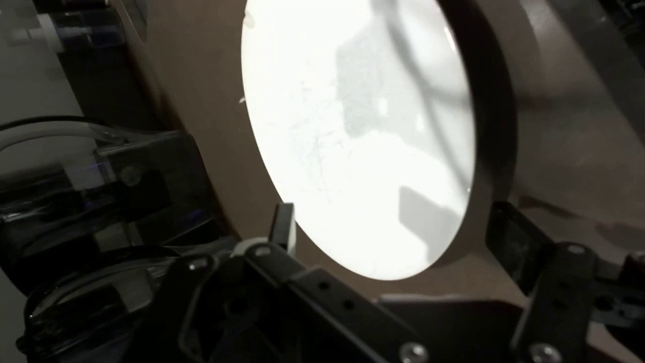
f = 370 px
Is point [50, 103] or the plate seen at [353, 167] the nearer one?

the plate seen at [353, 167]

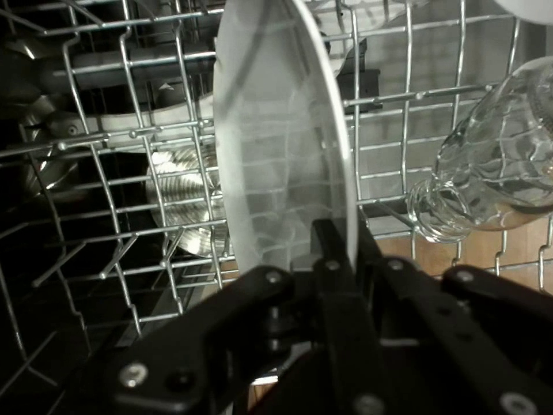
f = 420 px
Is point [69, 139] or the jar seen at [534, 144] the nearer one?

the jar seen at [534, 144]

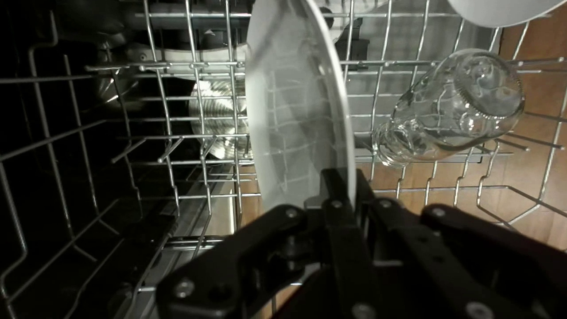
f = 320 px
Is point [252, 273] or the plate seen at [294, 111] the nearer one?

point [252, 273]

